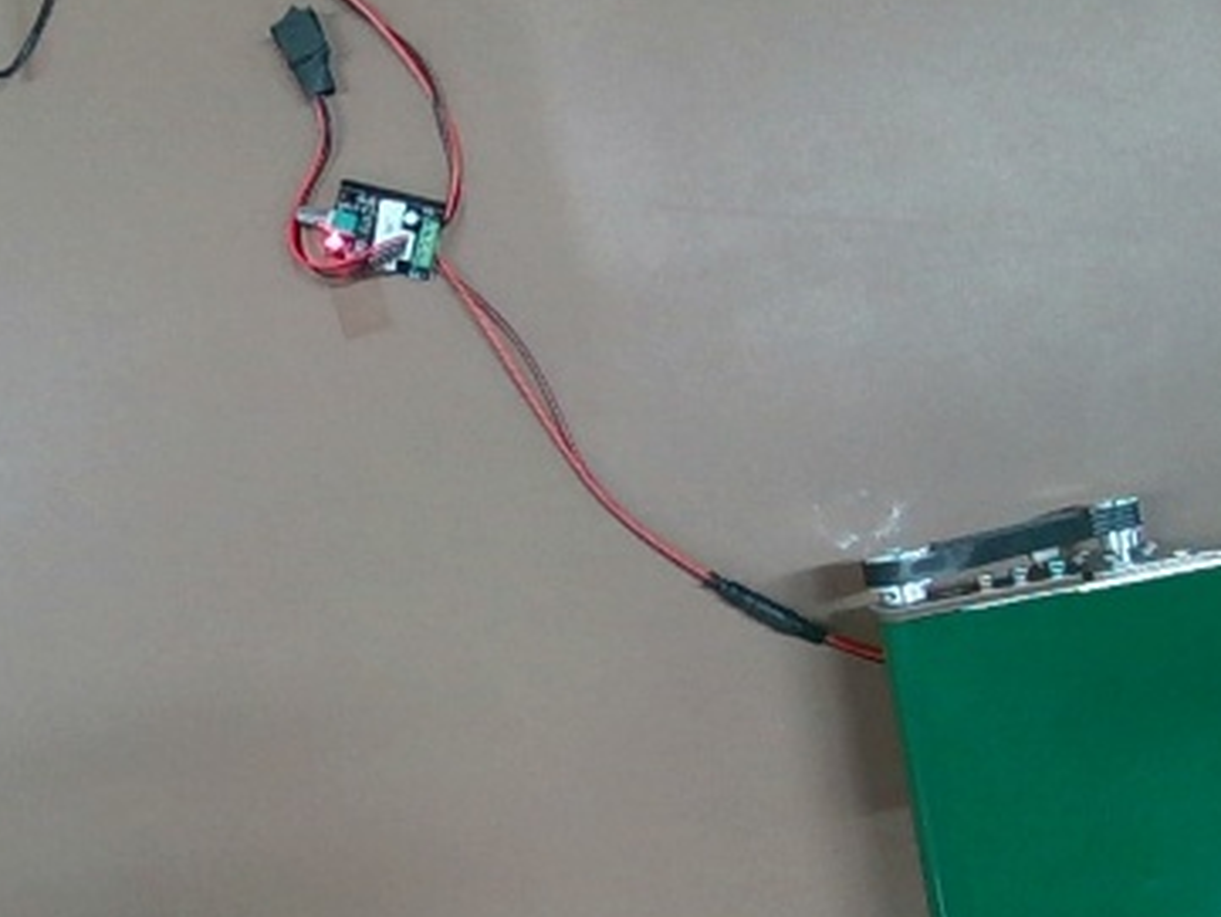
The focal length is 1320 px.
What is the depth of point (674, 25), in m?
0.576
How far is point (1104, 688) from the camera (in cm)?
52.6
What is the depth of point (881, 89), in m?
0.573
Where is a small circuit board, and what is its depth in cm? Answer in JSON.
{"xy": [400, 225], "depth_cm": 58.3}
